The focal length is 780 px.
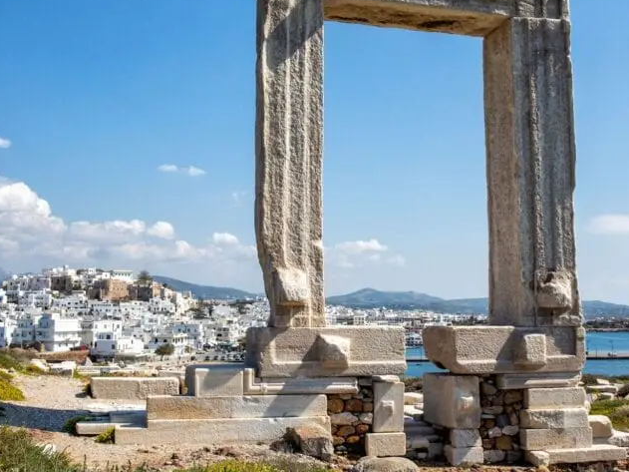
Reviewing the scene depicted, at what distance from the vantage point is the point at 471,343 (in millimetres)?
9623

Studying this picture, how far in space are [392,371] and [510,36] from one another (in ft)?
15.4

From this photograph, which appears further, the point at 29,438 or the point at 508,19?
the point at 508,19

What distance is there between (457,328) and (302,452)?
95.8 inches

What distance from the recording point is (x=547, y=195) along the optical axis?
10.3 metres

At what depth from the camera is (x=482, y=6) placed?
10.3 metres

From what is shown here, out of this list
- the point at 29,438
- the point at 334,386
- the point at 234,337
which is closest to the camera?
the point at 29,438

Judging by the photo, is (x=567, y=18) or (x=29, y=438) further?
(x=567, y=18)

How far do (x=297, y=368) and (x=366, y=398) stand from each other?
0.93 m

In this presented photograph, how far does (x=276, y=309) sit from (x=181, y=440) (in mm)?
1771

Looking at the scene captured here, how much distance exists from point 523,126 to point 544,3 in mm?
1770

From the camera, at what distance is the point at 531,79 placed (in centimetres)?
1038

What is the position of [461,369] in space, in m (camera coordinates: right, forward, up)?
(1.77, 9.58, -1.61)

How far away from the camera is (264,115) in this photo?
9.20m

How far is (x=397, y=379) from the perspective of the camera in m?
9.27

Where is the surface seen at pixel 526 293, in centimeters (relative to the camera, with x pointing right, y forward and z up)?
(271, 1015, -74)

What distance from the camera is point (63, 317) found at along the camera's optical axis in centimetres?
6285

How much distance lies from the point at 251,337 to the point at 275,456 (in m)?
1.63

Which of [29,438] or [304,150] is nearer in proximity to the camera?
[29,438]

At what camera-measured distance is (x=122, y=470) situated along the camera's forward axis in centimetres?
596

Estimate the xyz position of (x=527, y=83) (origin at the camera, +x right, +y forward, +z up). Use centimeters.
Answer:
(281, 1038, 201)

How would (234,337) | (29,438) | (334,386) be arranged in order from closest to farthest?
(29,438) → (334,386) → (234,337)

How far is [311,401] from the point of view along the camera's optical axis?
8.98 m
